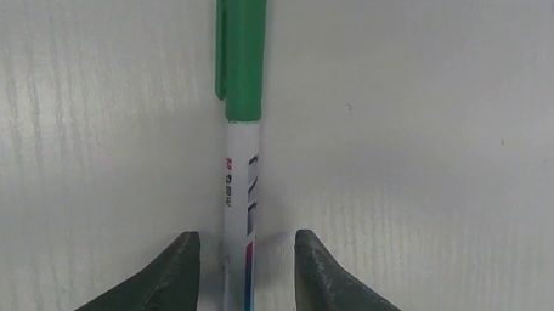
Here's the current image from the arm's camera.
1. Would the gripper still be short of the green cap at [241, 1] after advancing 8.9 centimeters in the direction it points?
no
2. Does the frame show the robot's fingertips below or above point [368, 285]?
above
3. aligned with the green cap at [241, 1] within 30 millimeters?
no
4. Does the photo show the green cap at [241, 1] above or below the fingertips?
above
